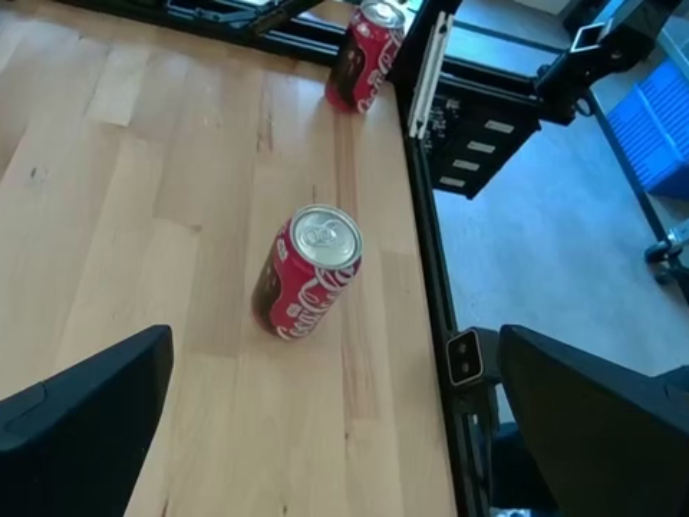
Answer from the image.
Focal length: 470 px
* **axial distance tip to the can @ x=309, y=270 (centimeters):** 20.7
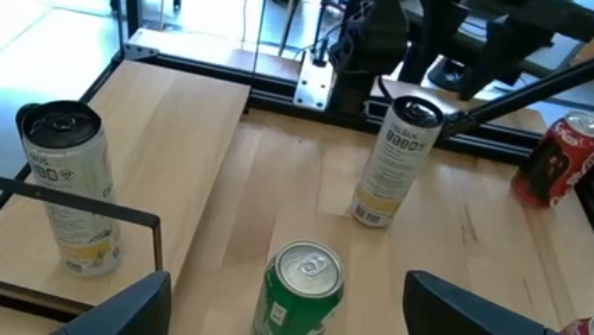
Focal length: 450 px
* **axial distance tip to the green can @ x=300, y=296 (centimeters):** 19.9
